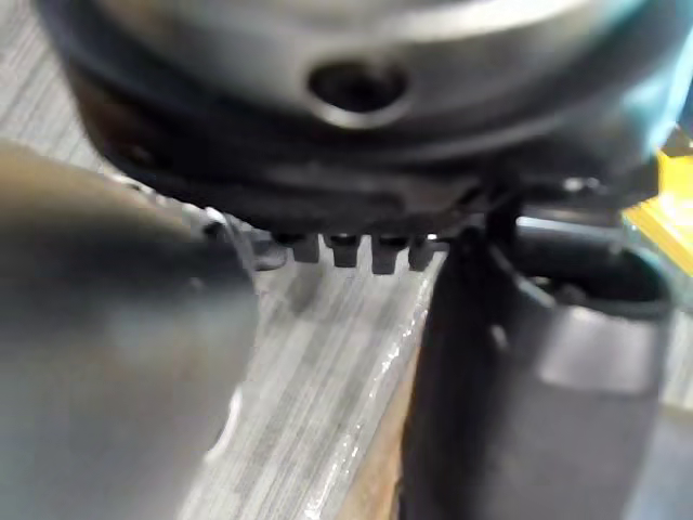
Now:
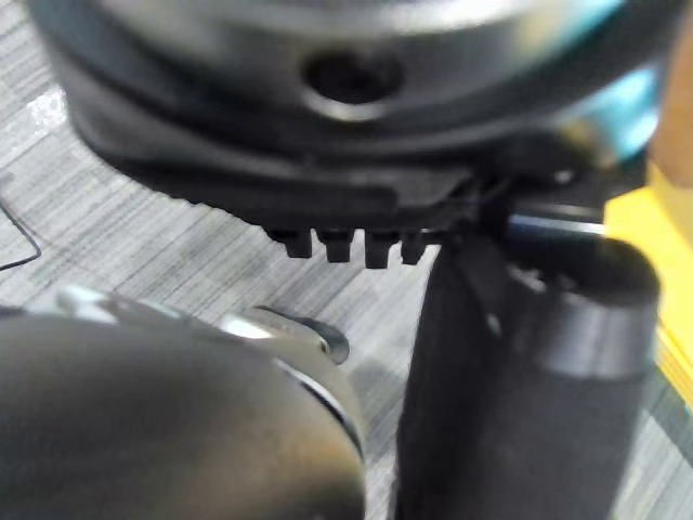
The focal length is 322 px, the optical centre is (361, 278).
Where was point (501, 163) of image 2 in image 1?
on the gripper
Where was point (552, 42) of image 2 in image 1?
moved
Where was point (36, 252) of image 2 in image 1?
out of view
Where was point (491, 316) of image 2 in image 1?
on the gripper
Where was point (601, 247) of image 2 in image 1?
on the gripper
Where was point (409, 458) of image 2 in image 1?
on the gripper
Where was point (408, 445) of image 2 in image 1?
on the gripper
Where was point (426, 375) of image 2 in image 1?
on the gripper
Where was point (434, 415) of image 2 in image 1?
on the gripper
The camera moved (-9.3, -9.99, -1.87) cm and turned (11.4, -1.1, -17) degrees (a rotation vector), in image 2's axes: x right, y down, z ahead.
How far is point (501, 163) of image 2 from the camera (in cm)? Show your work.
In image 1: it moves with the camera, so can't triangulate
Depth by eye ~ 5.0 cm
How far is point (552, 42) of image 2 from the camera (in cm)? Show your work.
In image 1: it moved, so can't triangulate
Depth by eye ~ 3.9 cm
